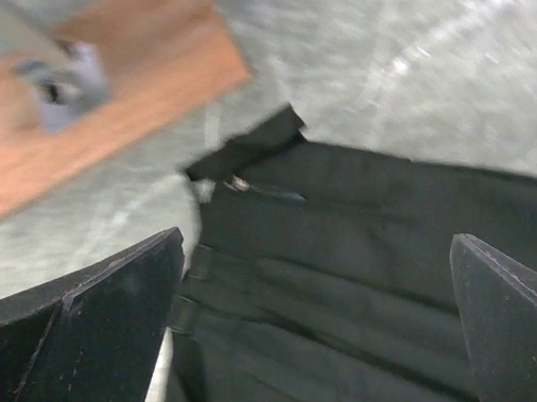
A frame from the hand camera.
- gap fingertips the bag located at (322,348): 8.4 inches
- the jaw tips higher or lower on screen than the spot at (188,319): higher
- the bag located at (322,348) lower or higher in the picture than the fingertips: lower
